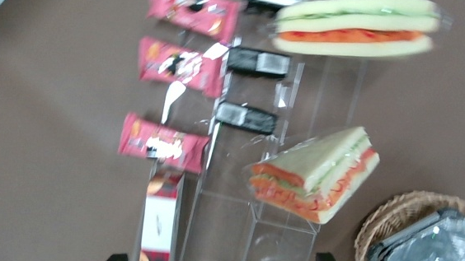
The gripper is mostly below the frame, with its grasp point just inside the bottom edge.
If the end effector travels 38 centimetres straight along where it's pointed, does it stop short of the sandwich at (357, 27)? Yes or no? No.
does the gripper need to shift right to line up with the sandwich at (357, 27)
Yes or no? Yes.
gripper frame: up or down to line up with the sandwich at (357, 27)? Up.
